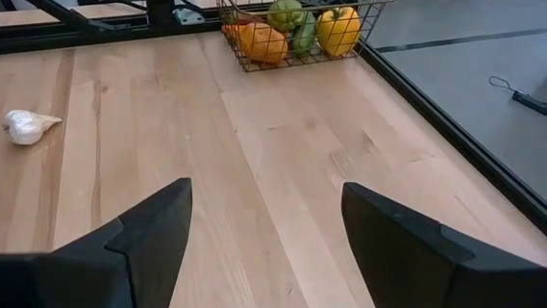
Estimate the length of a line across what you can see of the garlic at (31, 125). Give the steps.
Physical span ≈ 4.3 cm
Opposite edges: (27, 145), (34, 113)
Apparent span = √((34 − 27)² + (145 − 113)²) = 33 px
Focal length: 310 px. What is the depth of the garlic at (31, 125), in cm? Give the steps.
Distance = focal length × physical span ÷ apparent span = 310 × 4.3 ÷ 33 = 40.4 cm
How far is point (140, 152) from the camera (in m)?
0.421
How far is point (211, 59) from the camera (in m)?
0.590
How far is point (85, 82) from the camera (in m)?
0.523
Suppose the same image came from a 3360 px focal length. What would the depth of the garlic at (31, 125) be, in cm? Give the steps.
Distance = focal length × physical span ÷ apparent span = 3360 × 4.3 ÷ 33 = 437.8 cm
